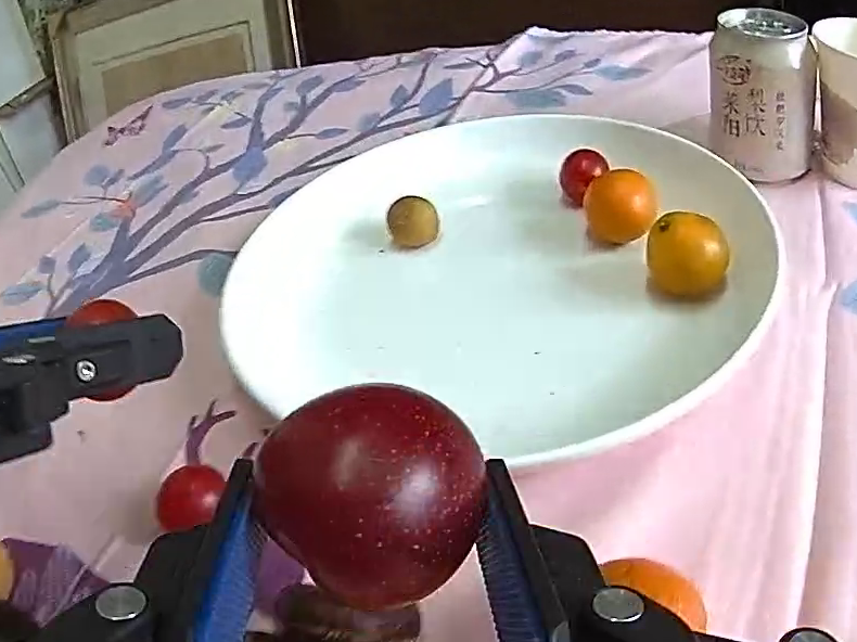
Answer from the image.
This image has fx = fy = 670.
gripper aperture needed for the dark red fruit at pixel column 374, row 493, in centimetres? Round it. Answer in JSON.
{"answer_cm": 4}
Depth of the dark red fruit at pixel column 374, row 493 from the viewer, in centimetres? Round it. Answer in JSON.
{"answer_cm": 10}
